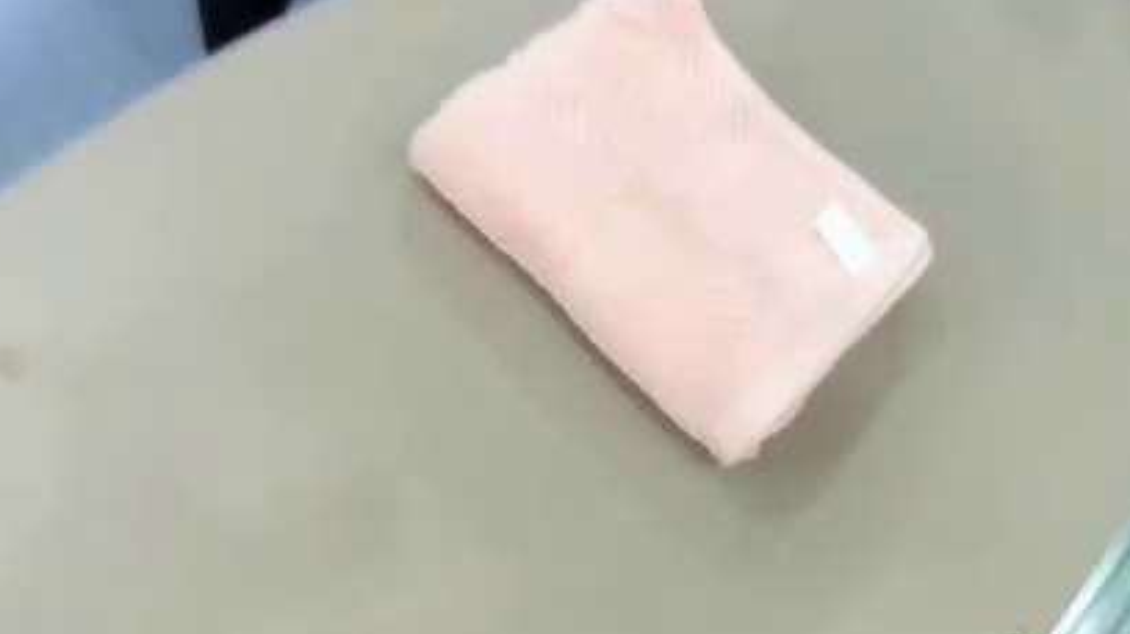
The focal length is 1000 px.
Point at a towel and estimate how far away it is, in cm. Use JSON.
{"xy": [666, 209], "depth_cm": 52.0}
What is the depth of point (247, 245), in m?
0.504
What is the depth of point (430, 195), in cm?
54.8
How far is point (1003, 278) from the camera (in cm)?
65.5
